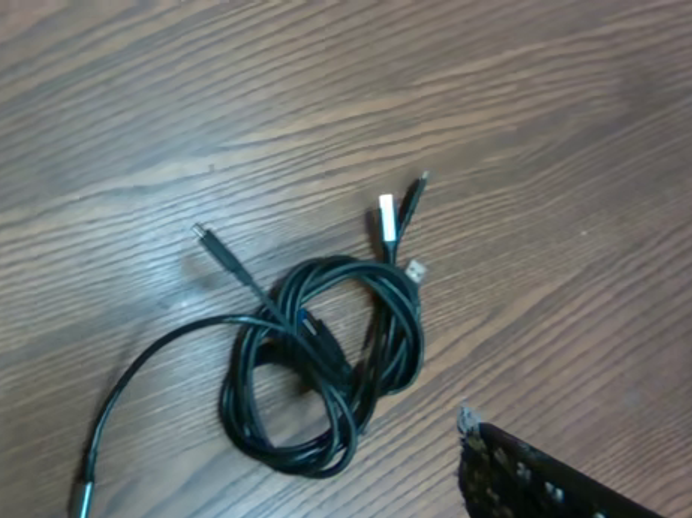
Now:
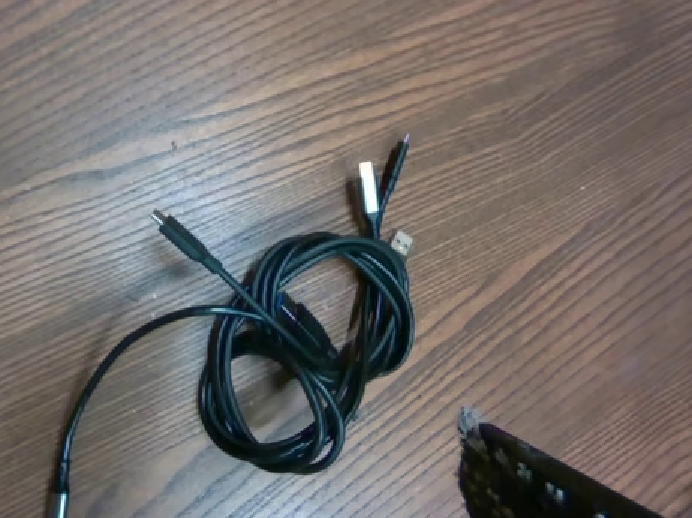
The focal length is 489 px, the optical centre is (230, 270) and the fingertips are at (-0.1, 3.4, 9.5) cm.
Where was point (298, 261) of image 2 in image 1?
[320, 280]
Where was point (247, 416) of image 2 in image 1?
[265, 422]
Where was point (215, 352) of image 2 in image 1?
[239, 359]
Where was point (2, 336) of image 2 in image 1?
[42, 331]
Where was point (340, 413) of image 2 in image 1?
[354, 423]
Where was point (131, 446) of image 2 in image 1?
[153, 444]
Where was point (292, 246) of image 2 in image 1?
[315, 266]
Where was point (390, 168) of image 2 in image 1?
[406, 202]
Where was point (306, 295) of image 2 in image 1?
[325, 313]
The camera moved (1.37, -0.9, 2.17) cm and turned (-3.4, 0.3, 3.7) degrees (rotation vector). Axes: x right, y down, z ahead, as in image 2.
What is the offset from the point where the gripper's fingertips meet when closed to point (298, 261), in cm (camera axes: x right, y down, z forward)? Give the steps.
Match in image 1: (320, 280)
Lens distortion: small
With the camera's turn undone = (320, 280) rotated by (3.4, -0.3, -3.7) degrees = (317, 245)
Parallax in x = 317 − 298 = 19 px
Pixels from centre = 317 − 230 = 87 px
Depth = (focal length × move right − pixels from centre × move ahead) / parallax = (489 × 1.37 − 87 × 2.17) / 19 = (669.93 − 188.79) / 19 = 481.14 / 19 = 25.3 cm
Right of the camera = (x − centre x) × depth / focal length = (298 − 230) × 25.3 / 489 = 3.5 cm
Down from the camera = (y − centre y) × depth / focal length = (261 − 270) × 25.3 / 489 = -0.5 cm
Offset = (right, down, depth) − fingertips = (3.5, -0.5, 25.3) − (-0.1, 3.4, 9.5) = (3.6, -3.9, 15.8) cm
If I closed now, would that point be between the fingertips? no
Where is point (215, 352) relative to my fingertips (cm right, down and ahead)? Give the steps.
Match in image 1: (239, 359)
Lens distortion: small
With the camera's turn undone = (239, 359) rotated by (3.4, -0.3, -3.7) degrees = (241, 329)
Parallax in x = 241 − 215 = 26 px
Pixels from centre = 241 − 230 = 11 px
Depth = (focal length × move right − pixels from centre × move ahead) / parallax = (489 × 1.37 − 11 × 2.17) / 26 = (669.93 − 23.87) / 26 = 646.06 / 26 = 24.8 cm
Right of the camera = (x − centre x) × depth / focal length = (215 − 230) × 24.8 / 489 = -0.8 cm
Down from the camera = (y − centre y) × depth / focal length = (352 − 270) × 24.8 / 489 = 4.2 cm
Offset = (right, down, depth) − fingertips = (-0.8, 4.2, 24.8) − (-0.1, 3.4, 9.5) = (-0.7, 0.8, 15.3) cm
If I closed now, would that point be between the fingertips? no
